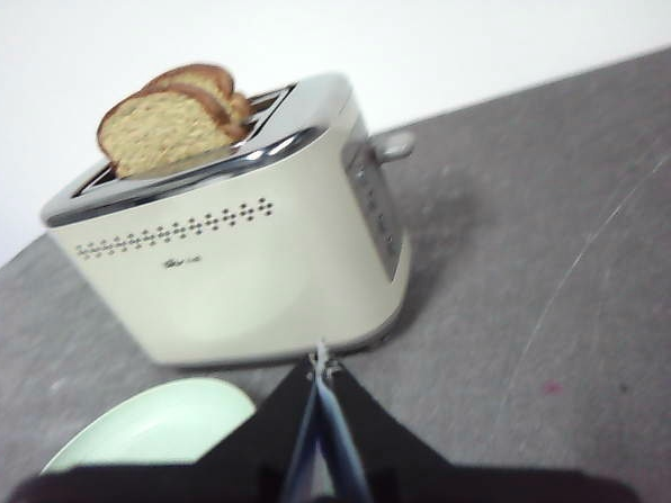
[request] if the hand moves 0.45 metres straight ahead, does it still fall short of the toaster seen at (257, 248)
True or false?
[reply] false
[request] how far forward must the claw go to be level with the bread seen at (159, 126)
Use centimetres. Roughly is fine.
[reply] 24 centimetres
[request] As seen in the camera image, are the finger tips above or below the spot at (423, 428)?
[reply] above
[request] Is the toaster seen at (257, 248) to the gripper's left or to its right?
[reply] left
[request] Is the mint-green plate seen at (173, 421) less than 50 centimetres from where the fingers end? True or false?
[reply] true
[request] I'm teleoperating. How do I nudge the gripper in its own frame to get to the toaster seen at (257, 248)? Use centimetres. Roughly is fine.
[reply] 4 centimetres left, 4 centimetres down, 21 centimetres forward
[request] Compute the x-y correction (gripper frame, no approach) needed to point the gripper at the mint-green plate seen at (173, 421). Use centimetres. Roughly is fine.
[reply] 12 centimetres left, 19 centimetres down
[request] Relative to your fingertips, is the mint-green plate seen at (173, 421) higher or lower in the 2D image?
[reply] lower
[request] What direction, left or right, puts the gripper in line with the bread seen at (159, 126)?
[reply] left
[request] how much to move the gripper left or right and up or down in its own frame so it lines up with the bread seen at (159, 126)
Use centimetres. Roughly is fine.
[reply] 11 centimetres left, 4 centimetres up
